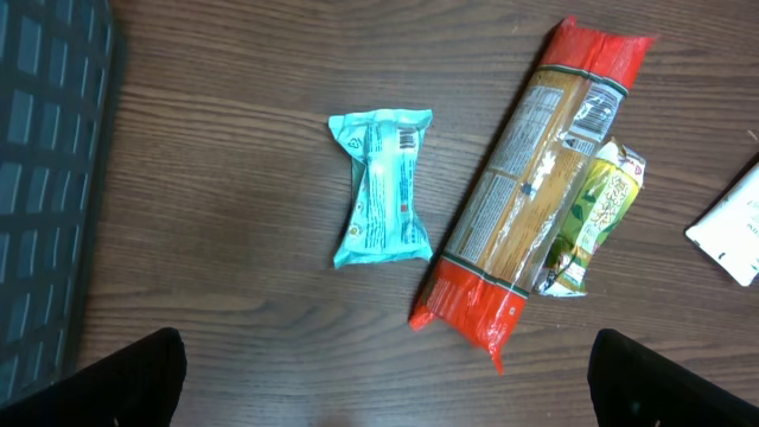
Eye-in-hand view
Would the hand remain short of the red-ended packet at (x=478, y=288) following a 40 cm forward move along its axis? no
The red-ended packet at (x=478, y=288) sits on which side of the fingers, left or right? right
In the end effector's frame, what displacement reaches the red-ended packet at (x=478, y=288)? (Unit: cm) 7.6 cm to the right, 11.0 cm down and 17.1 cm forward
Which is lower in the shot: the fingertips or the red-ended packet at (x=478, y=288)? the fingertips
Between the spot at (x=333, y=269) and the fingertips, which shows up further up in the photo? the spot at (x=333, y=269)
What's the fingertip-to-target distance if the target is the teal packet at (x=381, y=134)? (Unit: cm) about 22.9 cm
